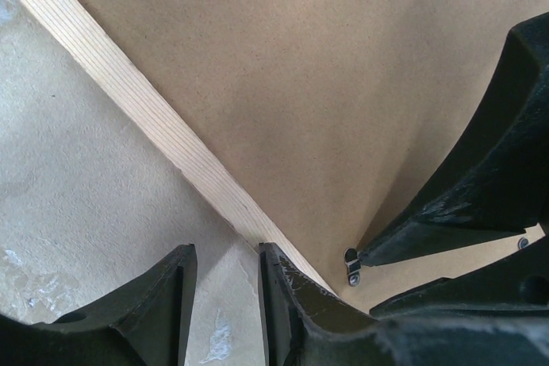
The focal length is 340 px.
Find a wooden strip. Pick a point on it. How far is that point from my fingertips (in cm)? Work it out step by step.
Where the fingertips would meet: pixel (227, 251), depth: about 14.8 cm
Wooden strip: pixel (61, 15), depth: about 12.3 cm
Forward = object depth - fingertip depth = 12.3 - 14.8 = -2.5 cm
Right of the fingertips: about -5.9 cm
Down from the fingertips: about -9.0 cm
Straight-line distance = sqrt(forward^2 + right^2 + down^2) = sqrt((-2.5)^2 + (-5.9)^2 + (-9.0)^2) = 11.0 cm
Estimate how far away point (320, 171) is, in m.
0.163
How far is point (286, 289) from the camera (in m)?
0.092
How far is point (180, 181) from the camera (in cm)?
15.3
